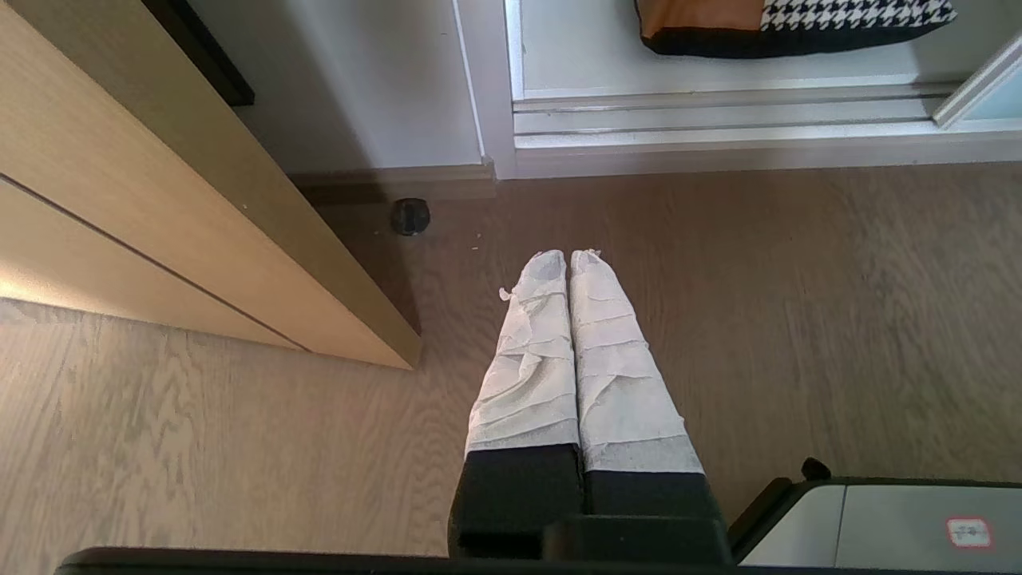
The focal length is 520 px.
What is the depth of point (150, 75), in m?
0.23
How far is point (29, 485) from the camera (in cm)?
72.1
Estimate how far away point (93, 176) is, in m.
0.29
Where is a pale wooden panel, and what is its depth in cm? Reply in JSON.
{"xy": [159, 239], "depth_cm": 36.8}
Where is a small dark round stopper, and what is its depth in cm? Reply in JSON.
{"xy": [411, 216], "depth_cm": 81.9}
